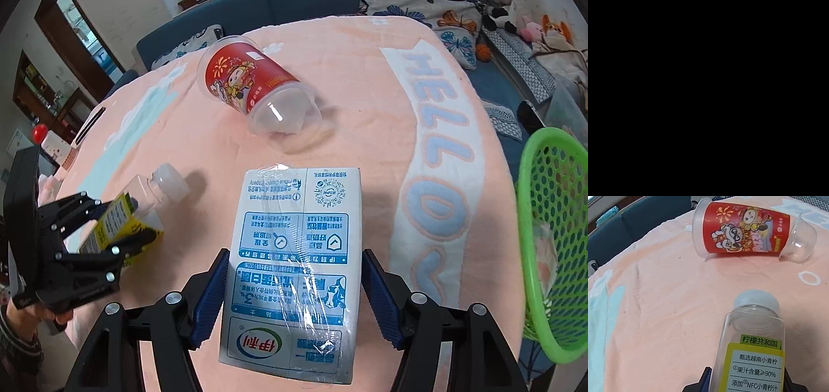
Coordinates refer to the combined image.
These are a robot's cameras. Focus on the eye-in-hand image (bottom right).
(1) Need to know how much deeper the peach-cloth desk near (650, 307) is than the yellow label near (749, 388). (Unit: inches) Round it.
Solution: 6 inches
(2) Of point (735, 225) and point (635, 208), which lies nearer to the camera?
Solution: point (735, 225)
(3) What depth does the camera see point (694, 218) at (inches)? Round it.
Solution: 8 inches
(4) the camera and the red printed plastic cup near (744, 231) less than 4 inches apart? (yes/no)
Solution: no
